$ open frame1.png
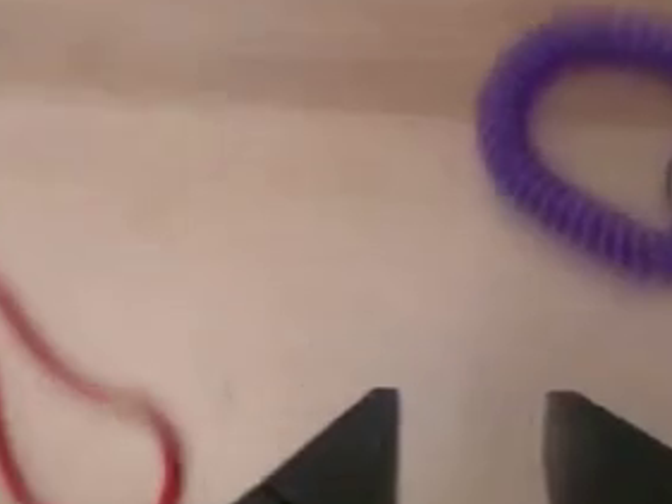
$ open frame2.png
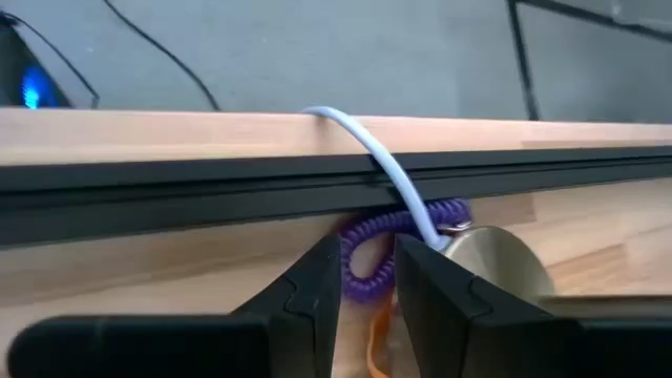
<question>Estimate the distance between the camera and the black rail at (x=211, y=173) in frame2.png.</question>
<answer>10.4 cm</answer>
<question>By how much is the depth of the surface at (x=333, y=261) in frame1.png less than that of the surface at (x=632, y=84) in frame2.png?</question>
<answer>157.9 cm</answer>
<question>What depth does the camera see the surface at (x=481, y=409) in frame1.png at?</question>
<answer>14.0 cm</answer>
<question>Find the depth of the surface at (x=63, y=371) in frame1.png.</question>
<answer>17.0 cm</answer>
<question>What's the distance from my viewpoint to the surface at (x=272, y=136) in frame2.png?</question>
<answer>13.3 cm</answer>
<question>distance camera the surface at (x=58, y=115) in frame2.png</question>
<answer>10.4 cm</answer>
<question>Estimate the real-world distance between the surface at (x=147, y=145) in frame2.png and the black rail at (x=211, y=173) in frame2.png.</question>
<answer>2.9 cm</answer>
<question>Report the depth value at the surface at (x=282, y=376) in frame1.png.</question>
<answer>15.4 cm</answer>
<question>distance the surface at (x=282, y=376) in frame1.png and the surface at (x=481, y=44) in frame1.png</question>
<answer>7.7 cm</answer>
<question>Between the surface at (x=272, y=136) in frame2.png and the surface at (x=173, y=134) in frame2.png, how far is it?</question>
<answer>3.5 cm</answer>
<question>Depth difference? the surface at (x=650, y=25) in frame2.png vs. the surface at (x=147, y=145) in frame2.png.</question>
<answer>181.7 cm</answer>
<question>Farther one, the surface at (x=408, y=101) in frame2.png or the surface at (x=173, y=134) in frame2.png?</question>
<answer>the surface at (x=408, y=101) in frame2.png</answer>
